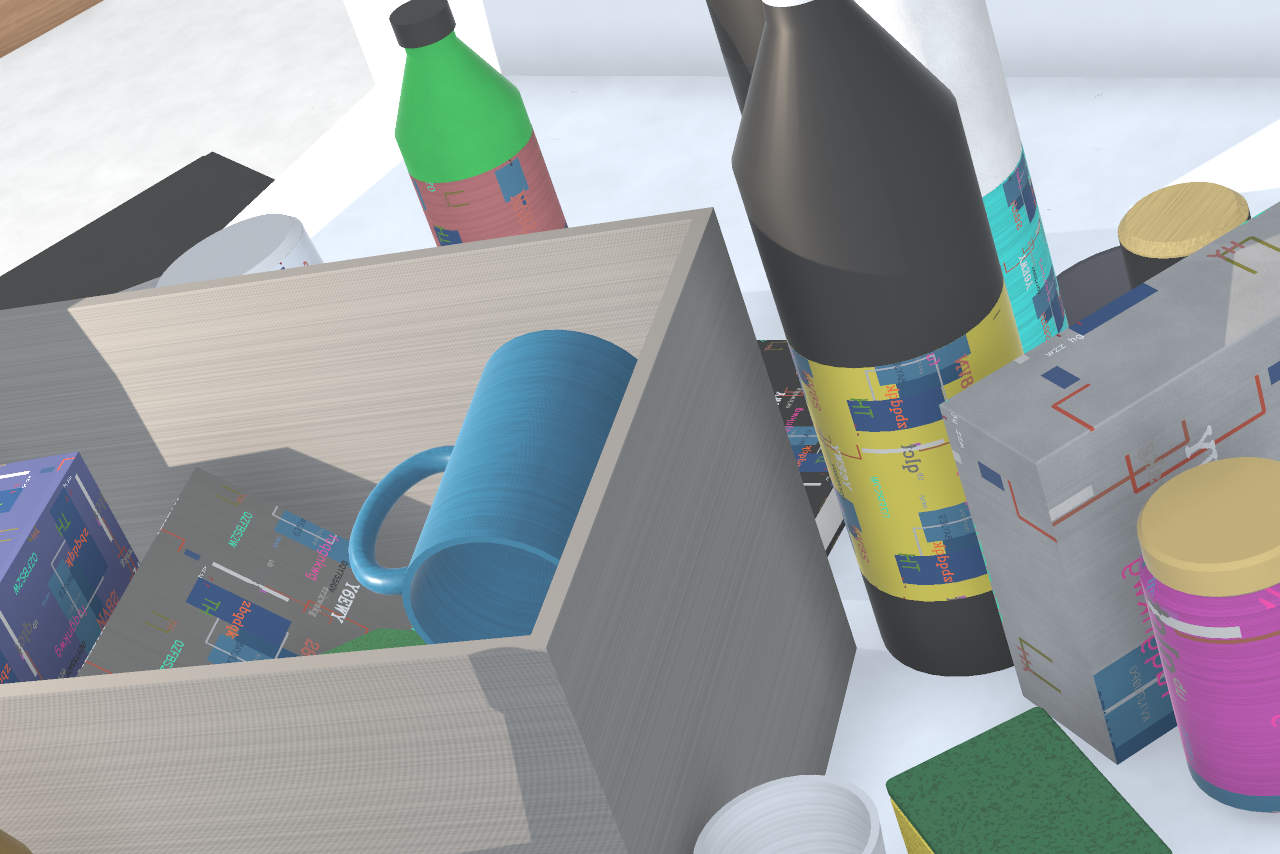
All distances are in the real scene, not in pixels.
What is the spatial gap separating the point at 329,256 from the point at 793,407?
16.30 inches

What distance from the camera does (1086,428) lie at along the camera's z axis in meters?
1.031

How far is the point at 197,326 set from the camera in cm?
117.3

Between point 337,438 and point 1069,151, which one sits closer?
point 337,438

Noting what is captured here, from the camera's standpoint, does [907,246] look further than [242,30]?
No

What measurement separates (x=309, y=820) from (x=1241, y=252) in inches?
16.42

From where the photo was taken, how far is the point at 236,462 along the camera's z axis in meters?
1.213

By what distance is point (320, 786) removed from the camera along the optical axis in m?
0.948

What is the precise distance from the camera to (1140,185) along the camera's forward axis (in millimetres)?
1448

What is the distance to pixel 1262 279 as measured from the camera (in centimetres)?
107.7

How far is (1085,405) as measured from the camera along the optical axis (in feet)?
3.422

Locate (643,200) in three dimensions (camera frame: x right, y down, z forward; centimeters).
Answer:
(0.2, -12.6, 159.3)

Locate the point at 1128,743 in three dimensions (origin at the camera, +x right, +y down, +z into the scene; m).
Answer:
(0.187, 0.121, 1.097)

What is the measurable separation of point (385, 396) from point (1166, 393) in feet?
1.061

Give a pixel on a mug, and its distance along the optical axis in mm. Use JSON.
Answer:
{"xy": [501, 489], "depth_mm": 1016}

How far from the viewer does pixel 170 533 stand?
1.149m

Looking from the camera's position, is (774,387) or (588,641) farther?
(774,387)

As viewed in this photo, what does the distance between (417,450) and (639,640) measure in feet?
0.810
